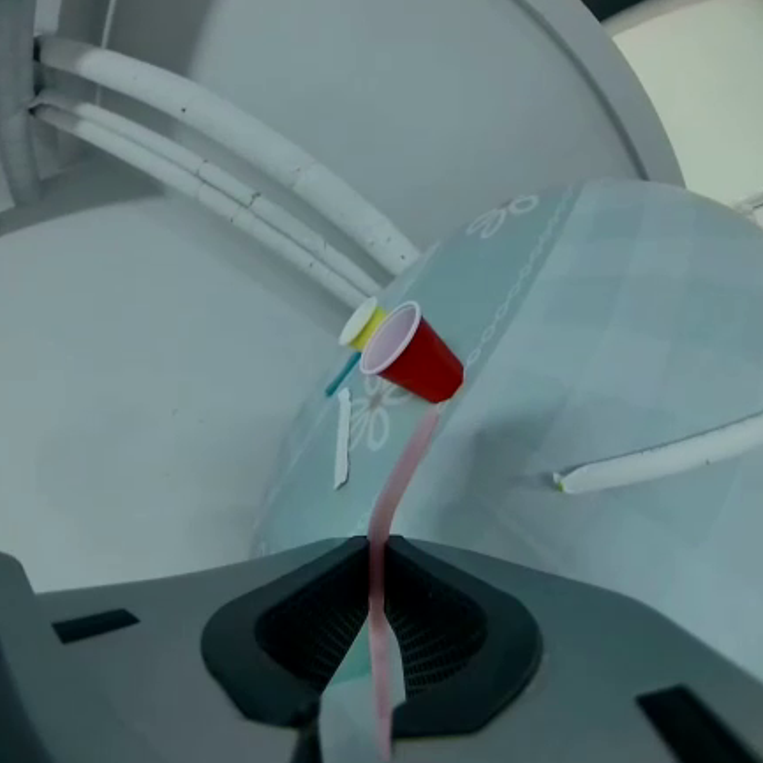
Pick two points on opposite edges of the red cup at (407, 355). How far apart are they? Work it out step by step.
Actual span ≈ 9.2 cm
Edge pixels: (379, 327), (449, 397)
Span in the image = √((449 − 379)² + (397 − 327)²) = 99 px
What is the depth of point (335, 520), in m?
0.28
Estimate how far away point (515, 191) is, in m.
0.50
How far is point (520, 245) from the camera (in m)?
0.26
